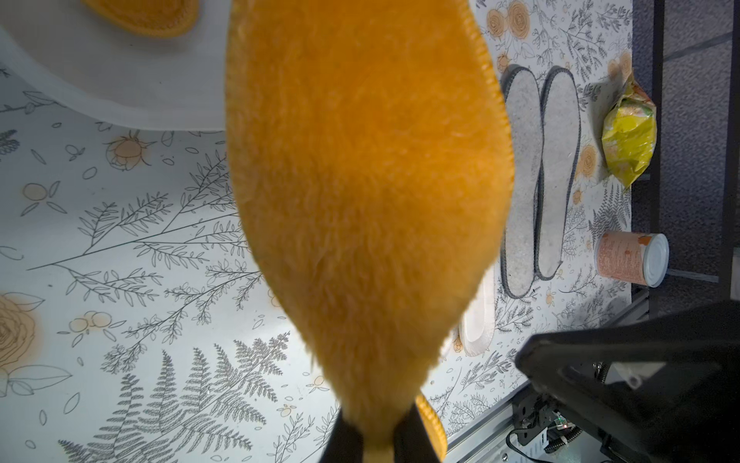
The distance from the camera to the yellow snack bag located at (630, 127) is 0.354 m.
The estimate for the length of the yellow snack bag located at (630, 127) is 0.143 m.
